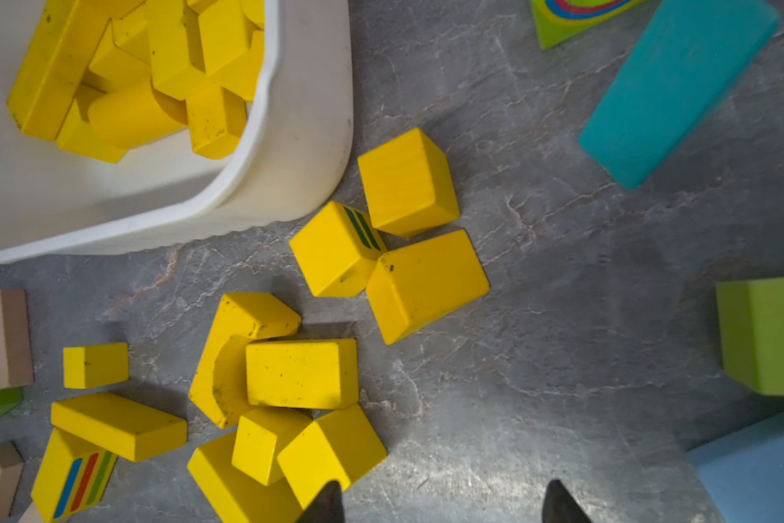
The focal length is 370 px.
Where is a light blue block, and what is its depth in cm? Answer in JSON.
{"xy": [713, 25], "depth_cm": 10.2}
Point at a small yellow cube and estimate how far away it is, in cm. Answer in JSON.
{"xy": [336, 449], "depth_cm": 15.6}
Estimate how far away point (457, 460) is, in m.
0.166
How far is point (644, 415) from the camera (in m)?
0.138
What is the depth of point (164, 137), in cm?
23.0
